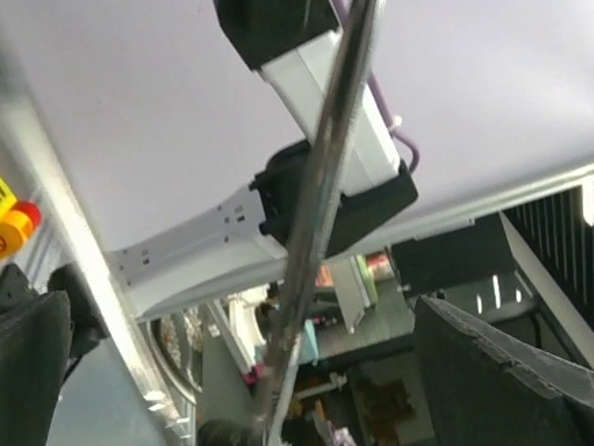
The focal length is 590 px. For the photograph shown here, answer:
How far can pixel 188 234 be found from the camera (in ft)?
1.81

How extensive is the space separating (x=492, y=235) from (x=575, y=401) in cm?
110.0

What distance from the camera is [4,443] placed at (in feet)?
0.34

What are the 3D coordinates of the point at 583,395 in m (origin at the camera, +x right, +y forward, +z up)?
(0.039, 0.083, -0.024)

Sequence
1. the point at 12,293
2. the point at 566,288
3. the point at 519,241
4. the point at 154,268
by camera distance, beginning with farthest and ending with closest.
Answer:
the point at 519,241, the point at 566,288, the point at 12,293, the point at 154,268

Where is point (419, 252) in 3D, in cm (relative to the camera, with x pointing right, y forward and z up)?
(23.2, 115.0, -5.6)

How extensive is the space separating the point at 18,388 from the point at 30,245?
2.346 feet

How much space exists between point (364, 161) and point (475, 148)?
51.5 cm

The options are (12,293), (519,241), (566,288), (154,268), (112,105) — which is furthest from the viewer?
(519,241)

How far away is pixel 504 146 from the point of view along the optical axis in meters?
0.93

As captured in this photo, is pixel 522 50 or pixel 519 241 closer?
pixel 522 50

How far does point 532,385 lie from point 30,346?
9.3 centimetres

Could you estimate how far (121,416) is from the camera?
0.86 meters

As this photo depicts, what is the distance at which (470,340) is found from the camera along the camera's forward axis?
112 mm

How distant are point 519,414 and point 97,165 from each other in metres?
0.84

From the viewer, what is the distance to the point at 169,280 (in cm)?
55.1

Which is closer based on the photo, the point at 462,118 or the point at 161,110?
the point at 161,110

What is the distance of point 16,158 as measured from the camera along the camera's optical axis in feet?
2.62

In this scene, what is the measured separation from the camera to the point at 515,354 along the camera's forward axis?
0.334 ft

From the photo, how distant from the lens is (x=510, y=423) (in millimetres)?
95

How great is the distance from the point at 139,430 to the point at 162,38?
59.0cm

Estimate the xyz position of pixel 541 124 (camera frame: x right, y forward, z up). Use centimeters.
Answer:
(36.5, 91.3, 14.8)

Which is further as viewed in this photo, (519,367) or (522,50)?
(522,50)
